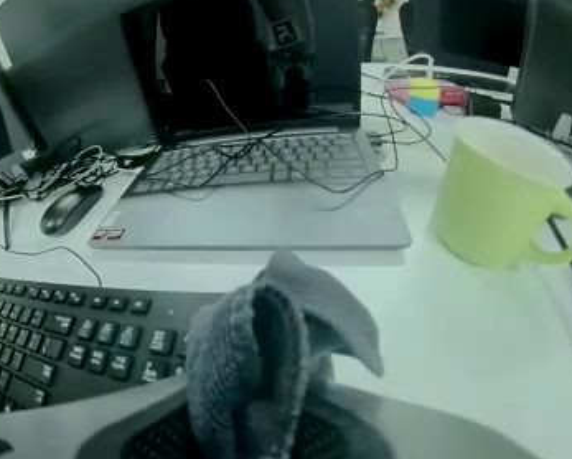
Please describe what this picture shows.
A grey cloth is held at the gripper above a white desk that bears a laptop, a black keyboard, a computer mouse, tangled cables and a yellow-green mug.
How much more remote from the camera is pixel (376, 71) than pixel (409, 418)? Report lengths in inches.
Approximately 23.7 inches.
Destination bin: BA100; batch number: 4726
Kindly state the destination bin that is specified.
BA100
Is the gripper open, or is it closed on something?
The gripper appears to be closed on a piece of fabric.
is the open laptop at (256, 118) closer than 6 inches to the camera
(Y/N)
N.
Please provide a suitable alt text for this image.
A wrist-camera view of a grey cloth held over a cluttered computer desk.
